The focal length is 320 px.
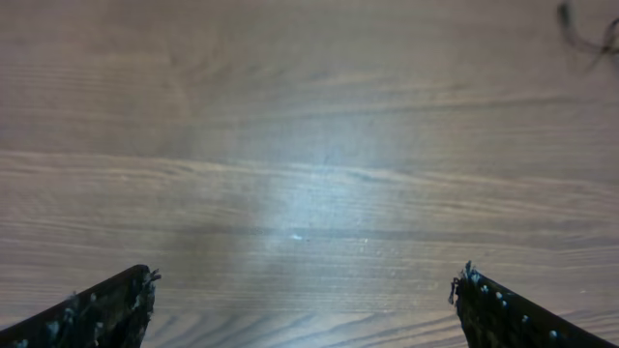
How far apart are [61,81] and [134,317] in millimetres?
362

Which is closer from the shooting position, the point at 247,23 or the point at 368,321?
the point at 368,321

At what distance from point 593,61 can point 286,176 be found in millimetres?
477

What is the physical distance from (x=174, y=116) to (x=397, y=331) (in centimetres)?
34.5

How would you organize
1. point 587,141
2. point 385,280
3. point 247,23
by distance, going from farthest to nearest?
point 587,141, point 247,23, point 385,280

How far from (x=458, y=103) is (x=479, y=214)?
14.3 centimetres

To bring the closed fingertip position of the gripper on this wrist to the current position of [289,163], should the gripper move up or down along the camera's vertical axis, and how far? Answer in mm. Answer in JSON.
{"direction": "up", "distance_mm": 46}

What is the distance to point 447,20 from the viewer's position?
0.425 m

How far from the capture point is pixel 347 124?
0.378m

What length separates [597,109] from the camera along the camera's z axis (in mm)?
438

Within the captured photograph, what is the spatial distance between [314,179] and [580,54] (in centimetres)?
43.5

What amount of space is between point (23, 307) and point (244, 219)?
0.221 meters

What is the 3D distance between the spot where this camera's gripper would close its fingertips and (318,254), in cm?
25.9

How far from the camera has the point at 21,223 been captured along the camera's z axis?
30.9 centimetres

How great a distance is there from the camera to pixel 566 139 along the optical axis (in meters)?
0.422

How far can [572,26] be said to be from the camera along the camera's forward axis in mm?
456

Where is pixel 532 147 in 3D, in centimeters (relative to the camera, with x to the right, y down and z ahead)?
(29.4, -3.6, 41.2)

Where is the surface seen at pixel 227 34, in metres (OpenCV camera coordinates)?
(-0.099, -0.168, 0.374)

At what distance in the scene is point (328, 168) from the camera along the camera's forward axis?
1.198 feet

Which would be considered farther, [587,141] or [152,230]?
[587,141]

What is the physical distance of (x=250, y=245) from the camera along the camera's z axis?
1.111ft

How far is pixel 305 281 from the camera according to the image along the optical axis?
0.341 m

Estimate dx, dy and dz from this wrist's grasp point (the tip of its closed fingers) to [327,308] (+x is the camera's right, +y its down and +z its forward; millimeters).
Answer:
(19, 112, 245)

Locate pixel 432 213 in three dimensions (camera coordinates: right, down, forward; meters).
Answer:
(0.147, 0.046, 0.376)

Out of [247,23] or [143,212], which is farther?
[247,23]

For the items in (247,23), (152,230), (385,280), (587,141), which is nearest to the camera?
(152,230)

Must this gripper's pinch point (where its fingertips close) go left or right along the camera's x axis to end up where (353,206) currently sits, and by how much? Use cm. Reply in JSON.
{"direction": "right", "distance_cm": 5.0}
